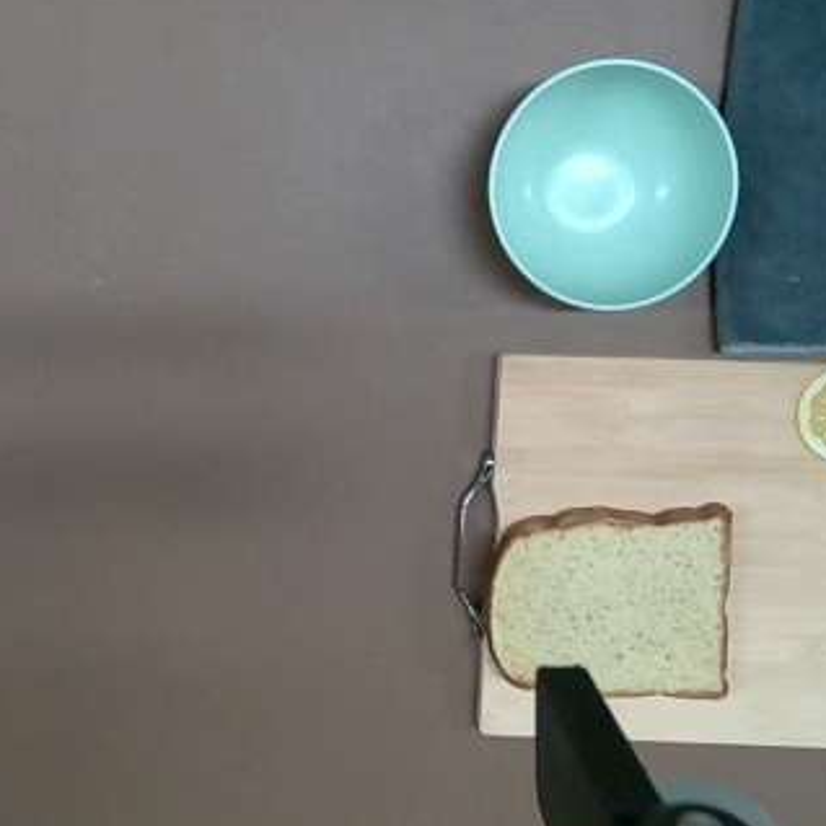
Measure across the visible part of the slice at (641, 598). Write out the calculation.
Actual size ≈ 14.2 cm
Opposite edges: (488, 594), (726, 601)
Size in the image = sqrt((726 - 488)^2 + (601 - 594)^2) = 238 px
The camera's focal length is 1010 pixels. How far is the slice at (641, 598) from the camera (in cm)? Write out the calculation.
Distance = focal length * actual size / size in the image = 1010 * 14.2 / 238 = 60.3 cm
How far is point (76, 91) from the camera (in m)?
0.58
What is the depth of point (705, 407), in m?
0.59
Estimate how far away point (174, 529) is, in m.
0.61
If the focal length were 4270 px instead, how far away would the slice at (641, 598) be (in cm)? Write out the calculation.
Distance = focal length * actual size / size in the image = 4270 * 14.2 / 238 = 254.8 cm
